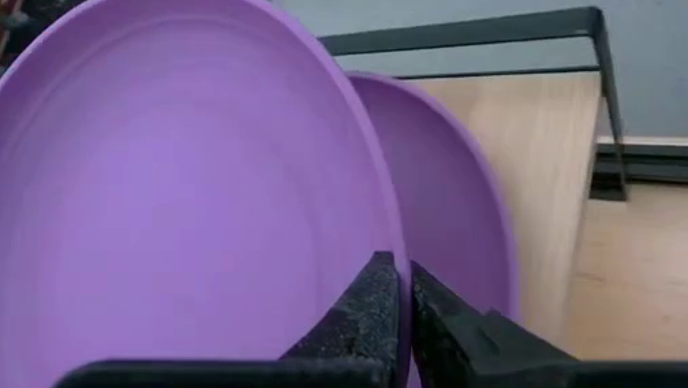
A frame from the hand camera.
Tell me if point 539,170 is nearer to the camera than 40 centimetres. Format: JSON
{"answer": true}
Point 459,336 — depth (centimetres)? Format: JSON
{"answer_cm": 6.5}
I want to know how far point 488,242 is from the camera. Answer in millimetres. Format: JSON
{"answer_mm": 158}
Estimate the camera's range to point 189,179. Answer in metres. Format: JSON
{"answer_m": 0.153}
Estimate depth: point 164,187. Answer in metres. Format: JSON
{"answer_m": 0.157}
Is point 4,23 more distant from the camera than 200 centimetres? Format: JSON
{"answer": true}
